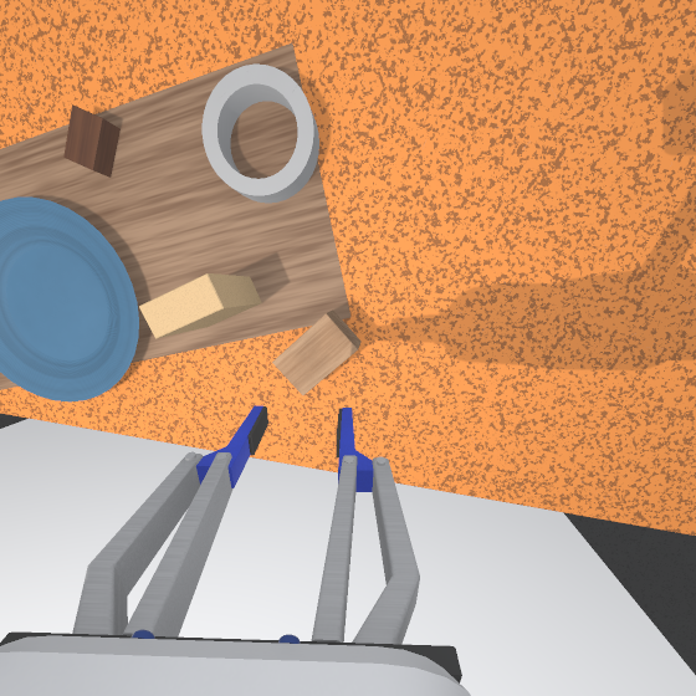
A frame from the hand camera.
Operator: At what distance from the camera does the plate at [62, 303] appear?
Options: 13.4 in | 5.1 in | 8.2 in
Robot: 13.4 in
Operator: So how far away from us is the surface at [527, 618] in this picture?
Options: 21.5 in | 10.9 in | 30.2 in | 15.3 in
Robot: 21.5 in
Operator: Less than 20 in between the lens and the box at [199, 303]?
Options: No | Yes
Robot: Yes
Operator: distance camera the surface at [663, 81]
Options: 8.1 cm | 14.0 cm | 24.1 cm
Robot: 24.1 cm
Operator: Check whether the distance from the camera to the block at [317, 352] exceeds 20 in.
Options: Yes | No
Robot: No
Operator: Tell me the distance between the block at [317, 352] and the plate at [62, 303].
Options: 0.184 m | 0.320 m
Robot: 0.320 m
